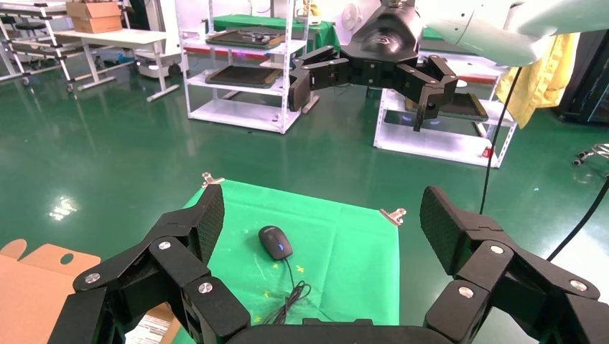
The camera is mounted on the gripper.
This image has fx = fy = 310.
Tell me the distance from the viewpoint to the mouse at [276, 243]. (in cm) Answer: about 70.7 cm
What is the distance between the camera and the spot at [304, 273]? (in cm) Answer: about 68.2 cm
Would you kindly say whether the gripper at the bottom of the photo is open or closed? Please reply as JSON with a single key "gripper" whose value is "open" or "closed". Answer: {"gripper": "open"}
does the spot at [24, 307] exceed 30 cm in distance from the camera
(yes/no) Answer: yes
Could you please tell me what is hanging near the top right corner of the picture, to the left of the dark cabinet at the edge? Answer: A yellow garment or cloth
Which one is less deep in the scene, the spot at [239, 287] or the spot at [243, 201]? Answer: the spot at [239, 287]
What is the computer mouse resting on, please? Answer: A green cloth
